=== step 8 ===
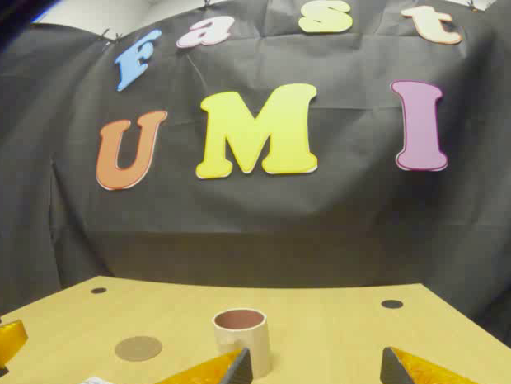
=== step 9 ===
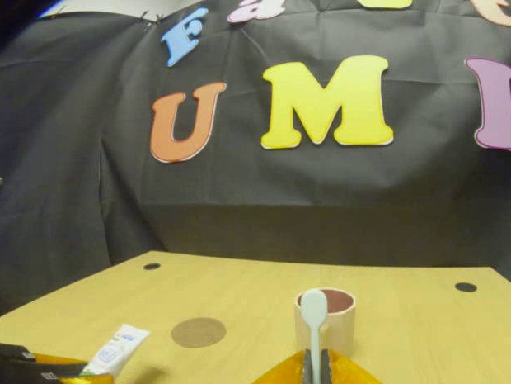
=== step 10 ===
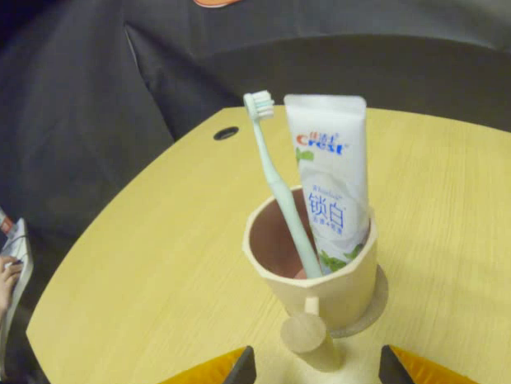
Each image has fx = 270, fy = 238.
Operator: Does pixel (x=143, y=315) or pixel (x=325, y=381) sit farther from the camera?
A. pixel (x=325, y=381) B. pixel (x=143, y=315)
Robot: B
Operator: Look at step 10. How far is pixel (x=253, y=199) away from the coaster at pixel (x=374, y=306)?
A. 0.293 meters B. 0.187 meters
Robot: B
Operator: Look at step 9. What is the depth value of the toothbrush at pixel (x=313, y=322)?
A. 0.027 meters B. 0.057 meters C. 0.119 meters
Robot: C
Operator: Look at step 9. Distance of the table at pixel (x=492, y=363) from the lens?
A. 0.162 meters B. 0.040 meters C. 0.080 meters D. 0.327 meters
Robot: A
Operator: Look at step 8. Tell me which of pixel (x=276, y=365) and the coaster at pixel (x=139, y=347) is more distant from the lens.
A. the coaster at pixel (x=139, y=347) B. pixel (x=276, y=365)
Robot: A
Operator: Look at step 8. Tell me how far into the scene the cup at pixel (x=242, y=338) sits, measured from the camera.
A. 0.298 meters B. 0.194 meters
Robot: A
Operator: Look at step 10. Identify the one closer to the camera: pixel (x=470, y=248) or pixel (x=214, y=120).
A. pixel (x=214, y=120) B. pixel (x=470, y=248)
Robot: B
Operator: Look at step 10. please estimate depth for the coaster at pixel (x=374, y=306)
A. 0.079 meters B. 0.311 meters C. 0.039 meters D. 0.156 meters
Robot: D
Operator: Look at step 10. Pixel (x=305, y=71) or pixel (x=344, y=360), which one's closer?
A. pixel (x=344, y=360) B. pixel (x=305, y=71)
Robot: A
